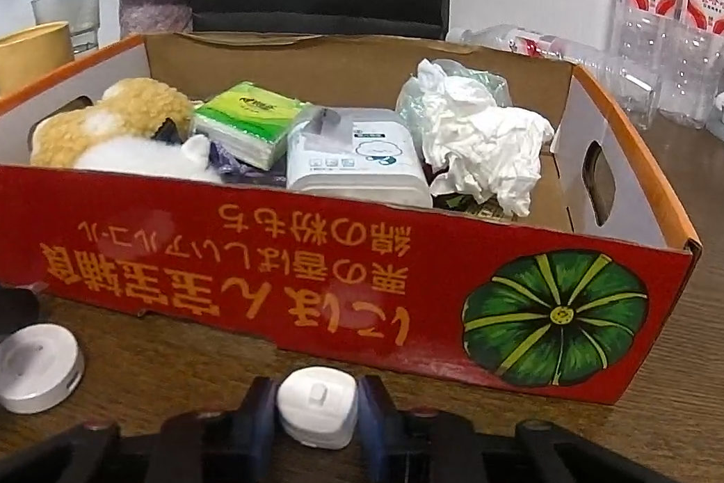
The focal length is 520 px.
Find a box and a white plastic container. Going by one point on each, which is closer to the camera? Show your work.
Box: pixel (557, 301), depth ~ 14.5 cm
White plastic container: pixel (379, 166), depth ~ 22.4 cm
Compare the depths: 14.5 < 22.4
Closer to the camera: box
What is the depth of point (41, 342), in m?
0.185
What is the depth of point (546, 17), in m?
0.481
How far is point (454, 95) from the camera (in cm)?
21.2
